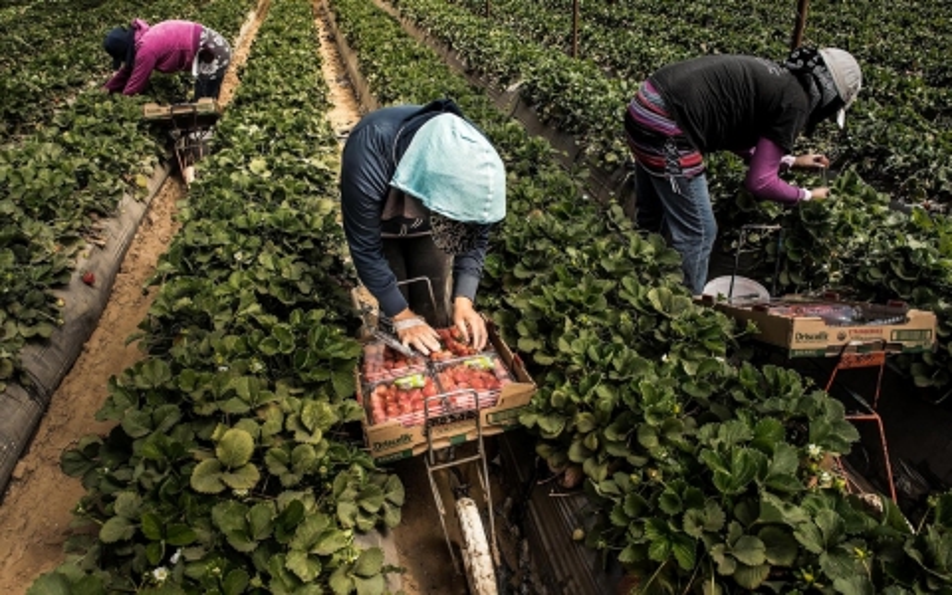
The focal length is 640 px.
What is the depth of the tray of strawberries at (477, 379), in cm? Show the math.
Edge pixels: (438, 379), (509, 379)
Physical span ≈ 33.7 cm
Span in pixels = 509 − 438 = 71 px
Distance = focal length × physical span / span in pixels = 640 × 33.7 / 71 = 303.8 cm
